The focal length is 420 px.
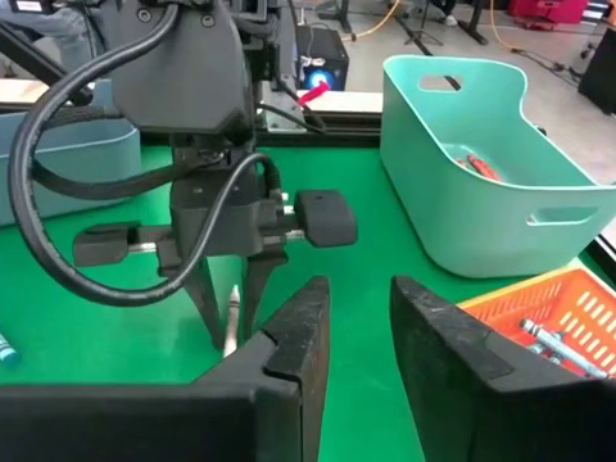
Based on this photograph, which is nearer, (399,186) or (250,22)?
(250,22)

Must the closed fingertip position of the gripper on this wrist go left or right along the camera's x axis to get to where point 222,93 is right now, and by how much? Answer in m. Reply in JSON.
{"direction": "left", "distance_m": 0.056}

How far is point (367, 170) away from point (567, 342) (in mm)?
290

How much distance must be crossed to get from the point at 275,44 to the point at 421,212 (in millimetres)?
214

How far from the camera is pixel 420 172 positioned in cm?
38.1

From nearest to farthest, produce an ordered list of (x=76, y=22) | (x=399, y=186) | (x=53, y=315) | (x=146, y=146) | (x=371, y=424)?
1. (x=371, y=424)
2. (x=53, y=315)
3. (x=399, y=186)
4. (x=146, y=146)
5. (x=76, y=22)

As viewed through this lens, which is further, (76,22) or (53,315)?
(76,22)

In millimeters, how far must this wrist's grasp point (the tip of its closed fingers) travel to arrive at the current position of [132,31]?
166

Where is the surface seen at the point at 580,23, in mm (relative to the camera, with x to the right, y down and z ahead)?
(2932, -2228, 4271)

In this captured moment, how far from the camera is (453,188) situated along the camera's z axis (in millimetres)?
325

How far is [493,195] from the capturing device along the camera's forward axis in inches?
11.95

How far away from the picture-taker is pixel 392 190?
0.493 meters

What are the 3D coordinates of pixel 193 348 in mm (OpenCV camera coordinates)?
(-84, 87, 314)

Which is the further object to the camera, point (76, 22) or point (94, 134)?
point (76, 22)

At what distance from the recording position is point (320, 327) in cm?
7.7

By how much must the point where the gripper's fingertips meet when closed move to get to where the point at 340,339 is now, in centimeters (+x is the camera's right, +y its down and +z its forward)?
(1.0, 6.7, 21.9)

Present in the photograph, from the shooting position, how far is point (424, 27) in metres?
3.852

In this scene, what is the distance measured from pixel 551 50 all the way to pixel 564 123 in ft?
5.003

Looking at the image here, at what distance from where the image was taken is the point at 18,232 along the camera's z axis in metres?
0.396

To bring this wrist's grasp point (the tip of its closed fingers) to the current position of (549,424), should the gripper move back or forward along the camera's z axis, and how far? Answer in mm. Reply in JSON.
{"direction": "back", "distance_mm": 63}

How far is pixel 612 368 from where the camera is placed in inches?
11.95

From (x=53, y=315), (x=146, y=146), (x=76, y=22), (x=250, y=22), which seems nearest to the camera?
(x=250, y=22)

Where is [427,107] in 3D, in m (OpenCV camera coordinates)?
(0.156, -0.160, 0.531)

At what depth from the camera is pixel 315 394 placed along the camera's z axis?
7.1cm

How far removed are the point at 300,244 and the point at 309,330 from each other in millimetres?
335

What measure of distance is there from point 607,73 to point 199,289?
11.618 ft

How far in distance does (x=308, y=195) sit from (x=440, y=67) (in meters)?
0.312
